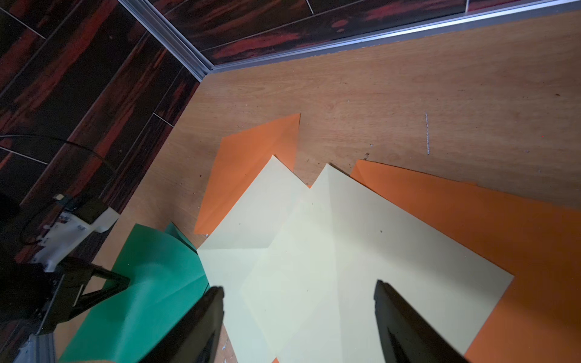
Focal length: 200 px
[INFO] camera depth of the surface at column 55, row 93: 18.2 in.
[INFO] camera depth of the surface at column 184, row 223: 14.9 in.
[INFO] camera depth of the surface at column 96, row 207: 10.8 in.
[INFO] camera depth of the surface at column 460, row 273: 6.5 in.
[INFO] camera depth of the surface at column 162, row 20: 21.9 in.
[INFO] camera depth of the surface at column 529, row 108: 7.3 in.
